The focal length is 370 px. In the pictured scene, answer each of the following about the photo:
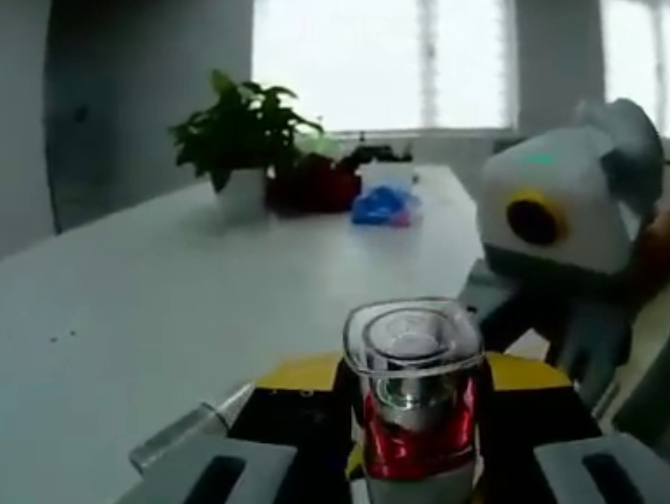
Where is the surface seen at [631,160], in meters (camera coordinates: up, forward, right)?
(0.033, 0.105, 0.115)

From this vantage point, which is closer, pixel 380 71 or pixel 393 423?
pixel 393 423

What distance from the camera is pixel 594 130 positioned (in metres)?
0.121

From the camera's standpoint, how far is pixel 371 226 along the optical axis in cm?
79.4

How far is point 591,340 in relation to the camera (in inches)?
4.93

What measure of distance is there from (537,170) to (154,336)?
0.437 m

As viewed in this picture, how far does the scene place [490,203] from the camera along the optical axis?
14.5 cm

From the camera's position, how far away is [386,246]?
2.181 feet

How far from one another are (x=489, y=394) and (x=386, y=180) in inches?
29.62

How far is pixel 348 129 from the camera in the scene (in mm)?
2183

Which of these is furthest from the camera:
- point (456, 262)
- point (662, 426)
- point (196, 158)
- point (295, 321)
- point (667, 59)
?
point (667, 59)

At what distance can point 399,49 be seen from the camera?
195.4cm

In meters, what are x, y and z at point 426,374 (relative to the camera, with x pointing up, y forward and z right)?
(-0.034, 0.093, 0.023)

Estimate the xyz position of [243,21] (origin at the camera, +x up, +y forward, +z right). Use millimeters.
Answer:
(1458, 2014, -674)

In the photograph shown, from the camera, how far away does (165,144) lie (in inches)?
92.24

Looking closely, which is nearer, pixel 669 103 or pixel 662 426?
pixel 662 426

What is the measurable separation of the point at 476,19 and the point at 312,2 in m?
1.056

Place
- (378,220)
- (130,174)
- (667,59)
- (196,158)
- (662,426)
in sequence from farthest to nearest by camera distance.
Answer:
(130,174) → (667,59) → (196,158) → (378,220) → (662,426)

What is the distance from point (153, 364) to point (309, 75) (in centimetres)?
213.3

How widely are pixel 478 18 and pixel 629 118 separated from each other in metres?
2.252

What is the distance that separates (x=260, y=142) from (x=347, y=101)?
1.466m

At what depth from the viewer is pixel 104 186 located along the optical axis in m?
2.534

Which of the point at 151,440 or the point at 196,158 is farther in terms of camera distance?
the point at 196,158
